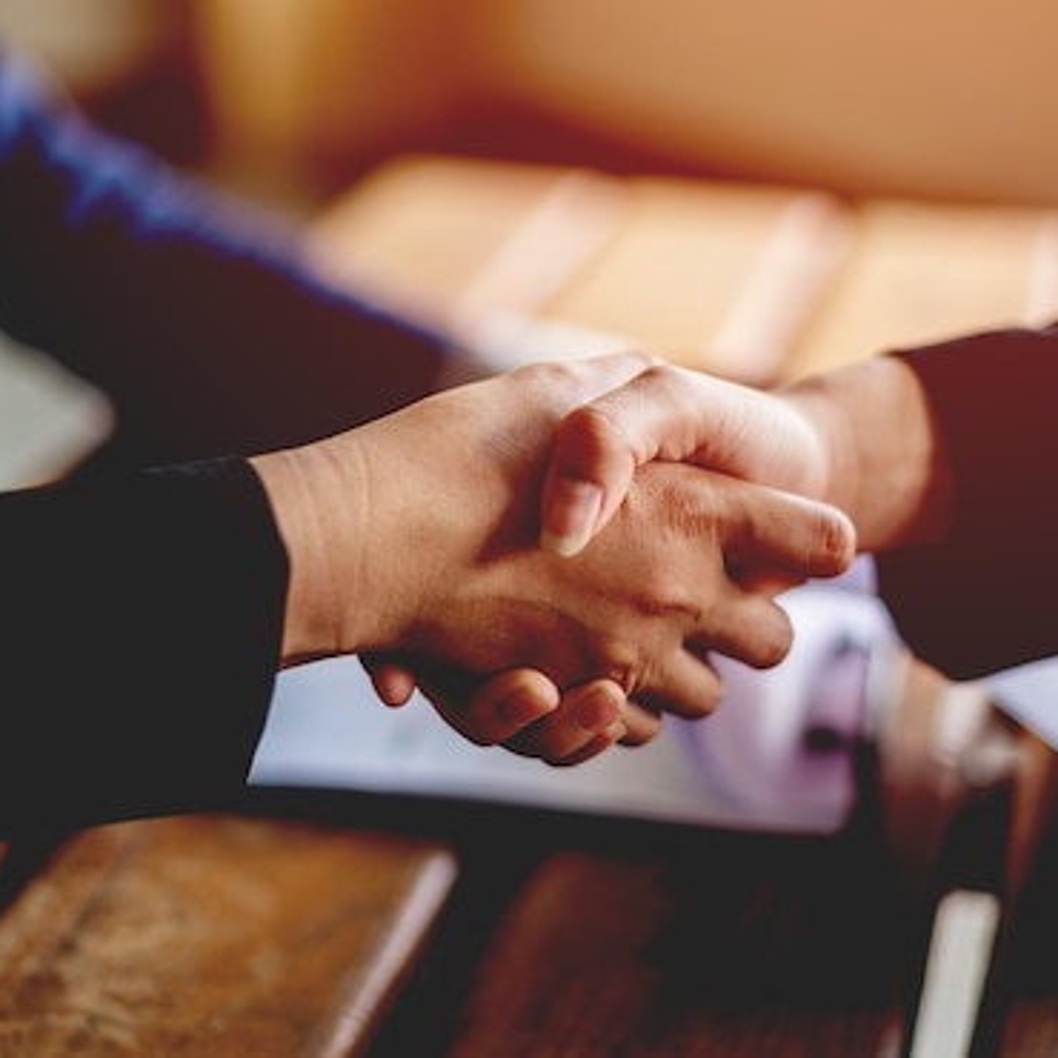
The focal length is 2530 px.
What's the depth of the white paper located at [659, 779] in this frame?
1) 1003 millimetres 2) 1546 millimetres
1

